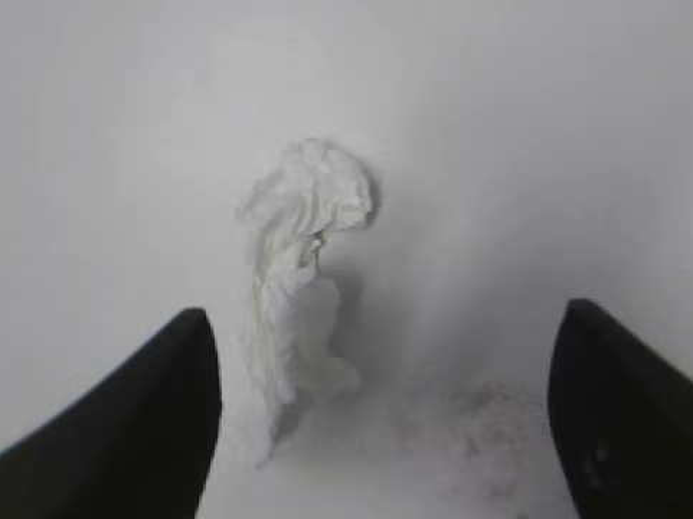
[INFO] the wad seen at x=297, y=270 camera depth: 20 cm
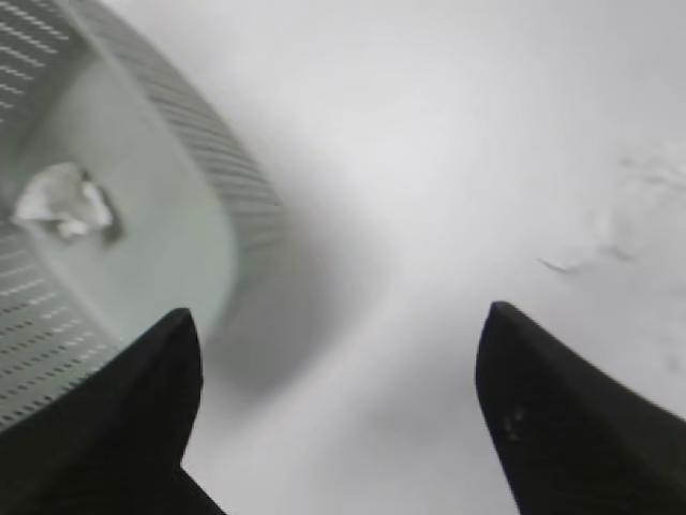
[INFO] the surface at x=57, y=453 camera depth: 7 cm
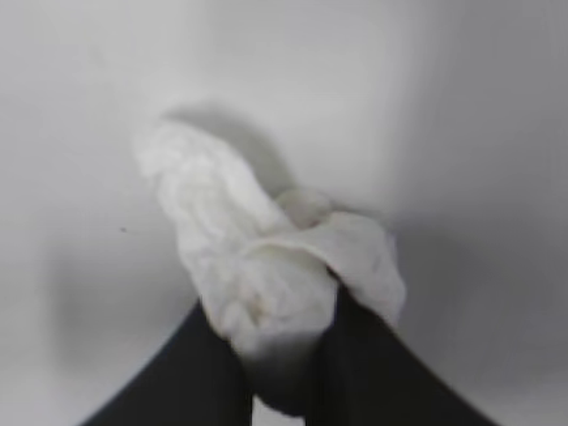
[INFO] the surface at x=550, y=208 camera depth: 12 cm
